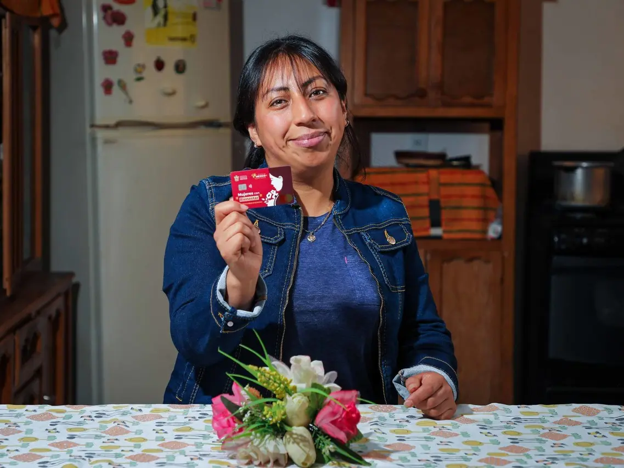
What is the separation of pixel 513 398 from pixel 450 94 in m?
1.45

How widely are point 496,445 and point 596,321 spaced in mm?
2309

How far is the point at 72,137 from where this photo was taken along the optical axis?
3505 millimetres

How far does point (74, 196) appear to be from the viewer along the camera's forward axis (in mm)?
3548

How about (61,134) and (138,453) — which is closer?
(138,453)

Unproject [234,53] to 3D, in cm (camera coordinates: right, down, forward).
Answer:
(-39, -91, 393)

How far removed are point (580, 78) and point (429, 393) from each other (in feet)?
9.81

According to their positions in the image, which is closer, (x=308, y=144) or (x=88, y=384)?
(x=308, y=144)

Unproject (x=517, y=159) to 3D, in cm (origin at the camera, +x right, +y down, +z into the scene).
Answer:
(101, -36, 386)

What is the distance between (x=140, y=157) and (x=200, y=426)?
2.26 meters

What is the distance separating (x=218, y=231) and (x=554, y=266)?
2353mm

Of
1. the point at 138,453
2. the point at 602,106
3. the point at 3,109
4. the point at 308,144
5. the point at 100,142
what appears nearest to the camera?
the point at 138,453

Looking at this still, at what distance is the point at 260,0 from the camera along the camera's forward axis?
393 centimetres

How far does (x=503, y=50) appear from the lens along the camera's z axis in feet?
11.2

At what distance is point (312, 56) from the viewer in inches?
62.9

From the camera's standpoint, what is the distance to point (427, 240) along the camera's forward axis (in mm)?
3490

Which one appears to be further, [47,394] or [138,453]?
[47,394]

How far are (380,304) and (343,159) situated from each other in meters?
0.41

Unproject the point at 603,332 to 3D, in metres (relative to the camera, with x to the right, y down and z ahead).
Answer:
(1.23, 0.41, 3.32)

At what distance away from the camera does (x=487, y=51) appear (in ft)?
11.3

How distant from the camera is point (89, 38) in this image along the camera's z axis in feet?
10.8

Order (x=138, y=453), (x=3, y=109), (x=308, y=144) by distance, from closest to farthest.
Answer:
(x=138, y=453) < (x=308, y=144) < (x=3, y=109)

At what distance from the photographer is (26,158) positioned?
10.7 feet
